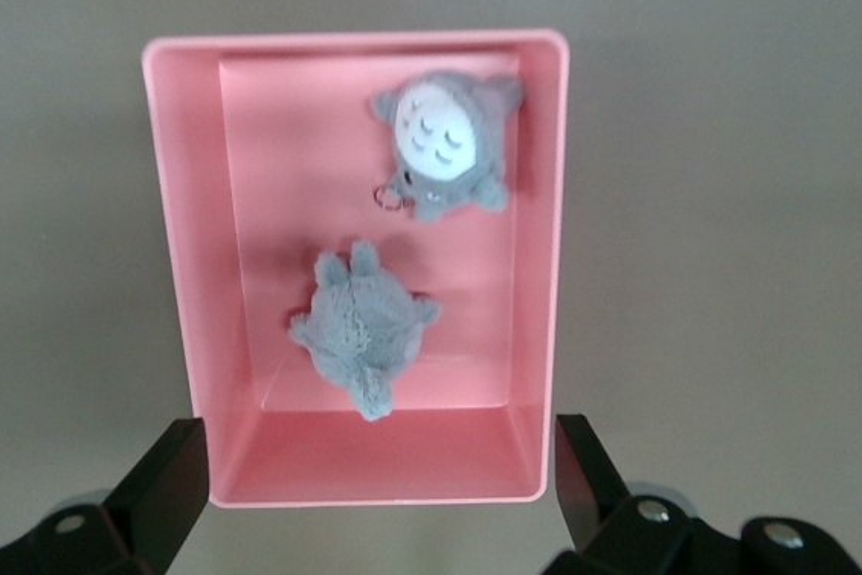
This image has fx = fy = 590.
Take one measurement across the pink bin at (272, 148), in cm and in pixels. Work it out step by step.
Physical size ≈ 24.2 cm
Opposite edges: (174, 273), (557, 264)
Size in pixels = √((557 − 174)² + (273 − 264)²) = 383 px
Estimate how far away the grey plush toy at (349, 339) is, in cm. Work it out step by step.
Physical size ≈ 8.6 cm
Opposite edges: (320, 373), (399, 283)
Size in pixels = √((399 − 320)² + (373 − 283)²) = 120 px
Depth = focal length × physical size / size in pixels = 590 × 8.6 / 120 = 42.3 cm
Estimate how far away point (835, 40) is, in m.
0.423
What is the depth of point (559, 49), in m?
0.336
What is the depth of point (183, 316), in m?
0.376
